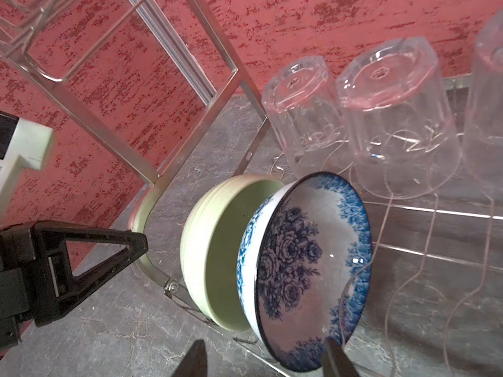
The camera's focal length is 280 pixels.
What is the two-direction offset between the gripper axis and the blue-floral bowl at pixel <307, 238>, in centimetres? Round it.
Right: 4 cm; down: 4 cm.
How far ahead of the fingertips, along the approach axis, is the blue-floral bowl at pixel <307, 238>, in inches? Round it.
5 in.
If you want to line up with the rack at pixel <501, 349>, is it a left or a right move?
Right.
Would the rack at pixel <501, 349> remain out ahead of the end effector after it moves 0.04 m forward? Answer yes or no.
Yes.
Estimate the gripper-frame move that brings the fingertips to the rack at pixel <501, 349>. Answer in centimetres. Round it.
Right: 17 cm; down: 9 cm; forward: 6 cm.
